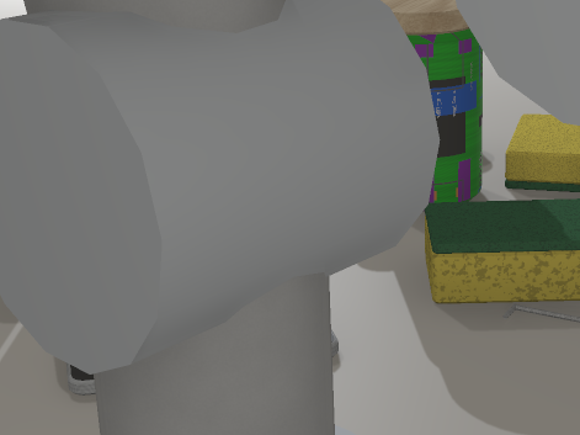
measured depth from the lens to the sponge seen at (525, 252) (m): 0.65
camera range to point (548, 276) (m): 0.65
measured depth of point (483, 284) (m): 0.65
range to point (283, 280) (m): 0.36
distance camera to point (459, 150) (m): 0.79
